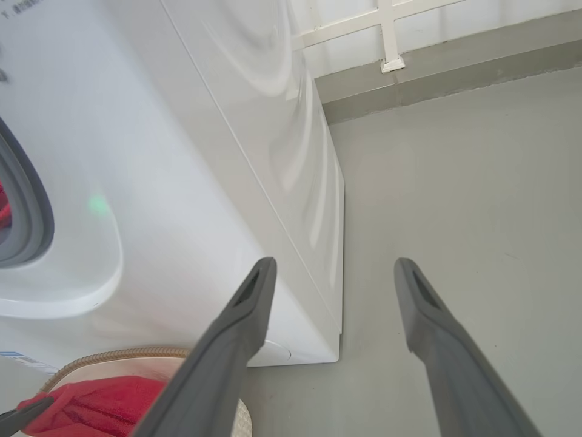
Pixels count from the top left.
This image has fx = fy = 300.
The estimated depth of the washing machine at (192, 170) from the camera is 20.0 cm.
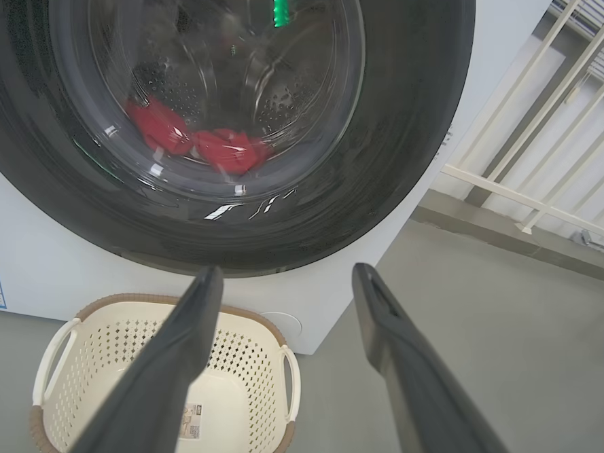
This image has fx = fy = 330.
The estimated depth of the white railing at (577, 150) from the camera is 136.4 cm.
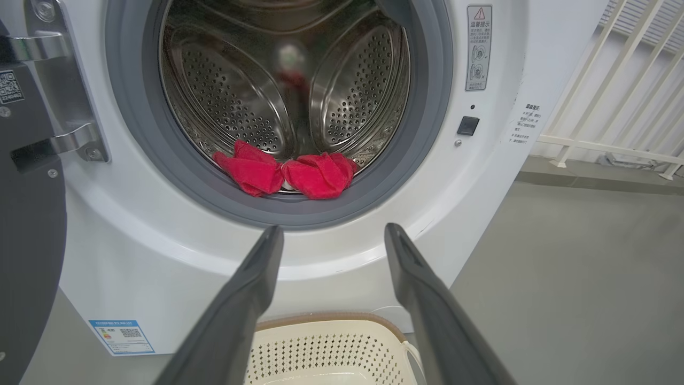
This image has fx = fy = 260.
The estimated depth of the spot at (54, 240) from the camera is 19.3 cm.
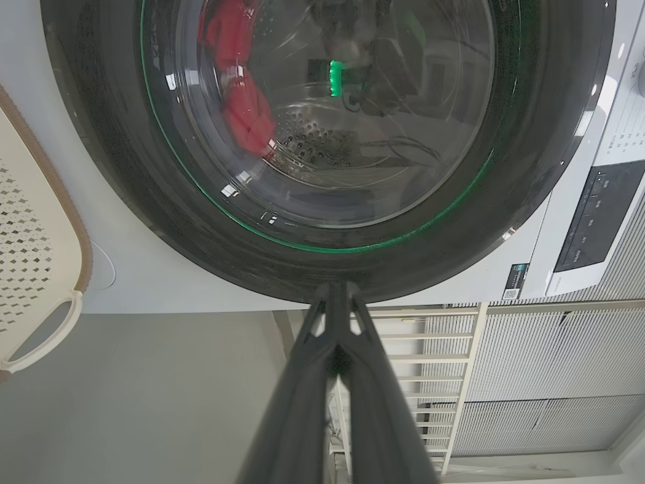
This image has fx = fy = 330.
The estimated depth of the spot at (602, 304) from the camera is 149.7 cm.
